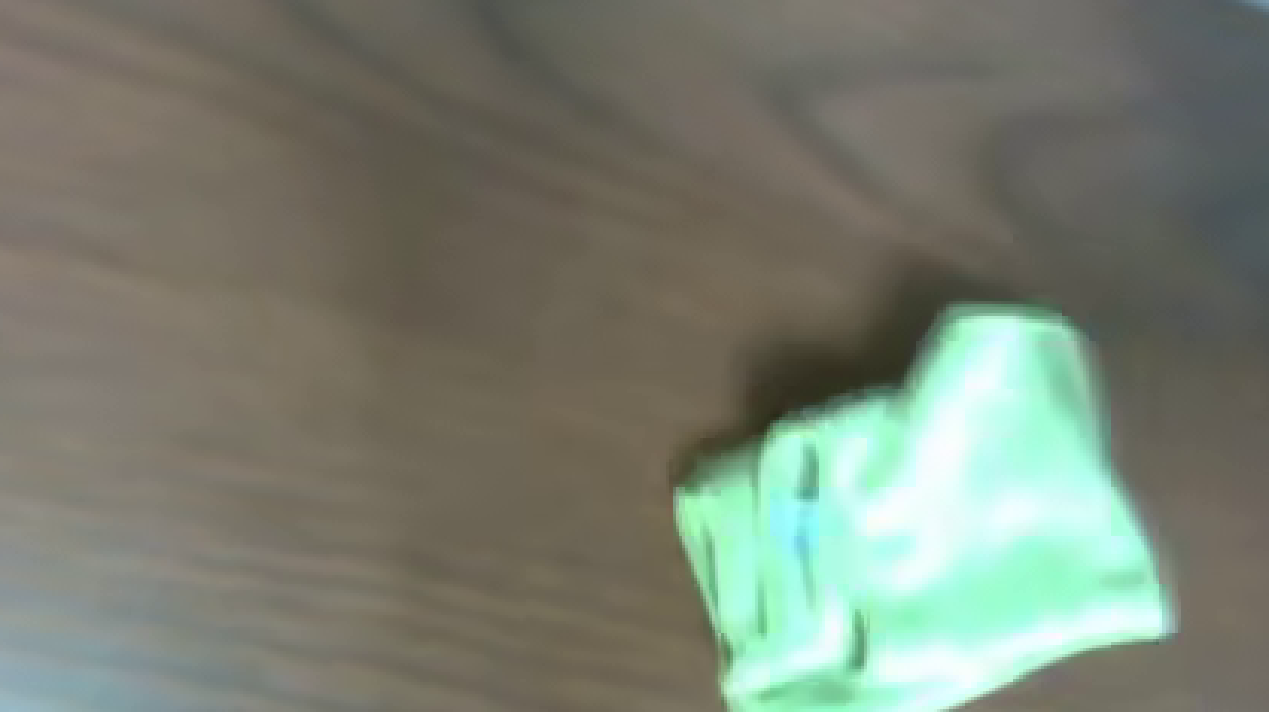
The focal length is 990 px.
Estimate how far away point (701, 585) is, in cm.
33.9
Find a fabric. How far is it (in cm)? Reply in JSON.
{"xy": [923, 558], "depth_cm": 31.4}
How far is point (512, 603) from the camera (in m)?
0.319
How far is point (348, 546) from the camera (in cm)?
30.2
